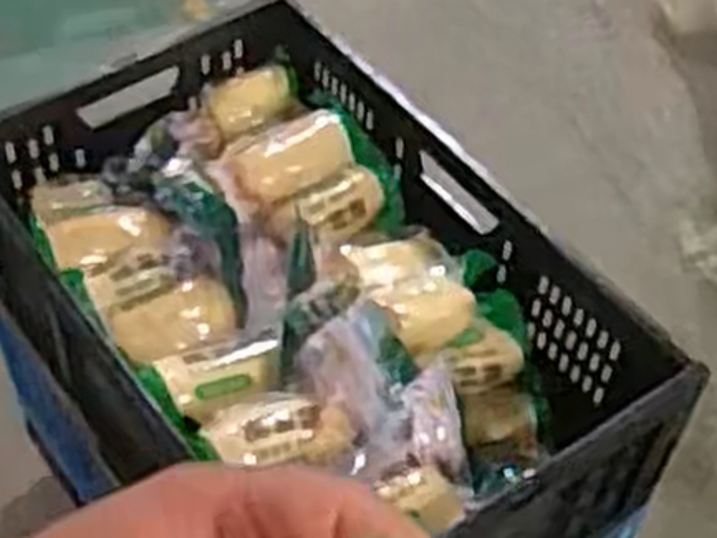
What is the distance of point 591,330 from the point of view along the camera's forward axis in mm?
1082

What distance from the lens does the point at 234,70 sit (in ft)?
4.139

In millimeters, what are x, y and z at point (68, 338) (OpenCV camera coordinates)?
(-260, 62, 1095)

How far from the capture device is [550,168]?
184.5cm

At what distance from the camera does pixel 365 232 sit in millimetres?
1174

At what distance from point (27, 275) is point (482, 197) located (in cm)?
42.1

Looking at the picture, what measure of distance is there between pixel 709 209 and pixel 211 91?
2.877 feet

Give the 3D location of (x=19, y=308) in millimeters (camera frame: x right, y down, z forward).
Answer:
(-307, 36, 1102)

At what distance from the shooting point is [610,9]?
1975mm

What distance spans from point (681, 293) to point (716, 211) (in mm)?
157

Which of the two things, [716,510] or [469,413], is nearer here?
[469,413]

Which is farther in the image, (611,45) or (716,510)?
(611,45)

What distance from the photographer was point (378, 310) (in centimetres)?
100.8

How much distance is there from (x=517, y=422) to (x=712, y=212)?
0.821m

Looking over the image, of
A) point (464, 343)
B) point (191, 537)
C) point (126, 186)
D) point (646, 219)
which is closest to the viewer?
point (191, 537)

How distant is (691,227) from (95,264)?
980 millimetres

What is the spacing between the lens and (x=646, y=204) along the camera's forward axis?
1814 millimetres

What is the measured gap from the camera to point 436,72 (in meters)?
1.947

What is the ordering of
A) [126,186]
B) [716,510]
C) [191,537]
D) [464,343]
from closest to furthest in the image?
[191,537], [464,343], [126,186], [716,510]

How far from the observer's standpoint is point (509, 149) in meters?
1.868

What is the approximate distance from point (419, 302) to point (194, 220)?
0.216 m

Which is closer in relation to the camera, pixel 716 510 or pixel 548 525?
pixel 548 525

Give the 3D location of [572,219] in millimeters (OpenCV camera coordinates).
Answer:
(308, -72, 1798)
